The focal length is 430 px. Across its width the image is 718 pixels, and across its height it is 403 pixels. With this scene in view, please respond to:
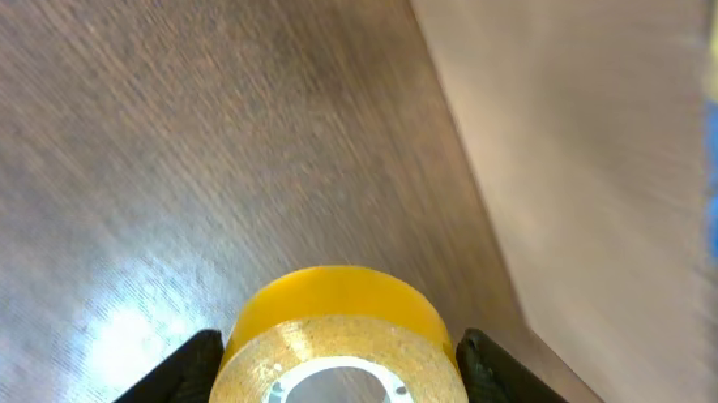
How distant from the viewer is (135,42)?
0.129 metres

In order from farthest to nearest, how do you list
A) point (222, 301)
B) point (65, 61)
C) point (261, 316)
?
point (222, 301), point (65, 61), point (261, 316)

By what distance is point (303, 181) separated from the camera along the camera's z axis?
16.4 centimetres

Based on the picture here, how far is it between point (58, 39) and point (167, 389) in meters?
0.113

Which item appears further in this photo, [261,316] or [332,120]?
[332,120]

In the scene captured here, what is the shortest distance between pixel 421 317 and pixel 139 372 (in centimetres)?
15.2

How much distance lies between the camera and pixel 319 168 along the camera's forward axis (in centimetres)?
16.3

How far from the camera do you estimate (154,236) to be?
0.155 meters

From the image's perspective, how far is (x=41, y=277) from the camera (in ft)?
0.489

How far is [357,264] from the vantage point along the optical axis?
0.187 meters

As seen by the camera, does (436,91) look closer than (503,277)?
Yes

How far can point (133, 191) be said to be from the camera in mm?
146

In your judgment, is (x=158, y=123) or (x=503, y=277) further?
(x=503, y=277)

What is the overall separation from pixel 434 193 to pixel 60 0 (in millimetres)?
146

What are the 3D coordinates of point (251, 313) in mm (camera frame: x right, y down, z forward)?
(-21, 22, 83)

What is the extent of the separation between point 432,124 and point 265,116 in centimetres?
6.5

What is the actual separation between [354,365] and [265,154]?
9.6cm

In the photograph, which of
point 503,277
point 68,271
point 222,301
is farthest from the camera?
point 503,277

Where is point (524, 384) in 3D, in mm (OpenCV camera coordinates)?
(26, 29, 68)

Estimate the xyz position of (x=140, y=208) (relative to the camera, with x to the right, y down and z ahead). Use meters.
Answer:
(-0.079, 0.002, 0.150)

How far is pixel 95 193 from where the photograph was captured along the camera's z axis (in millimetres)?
143

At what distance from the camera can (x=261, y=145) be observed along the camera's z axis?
15.3 cm

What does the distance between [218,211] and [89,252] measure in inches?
1.90
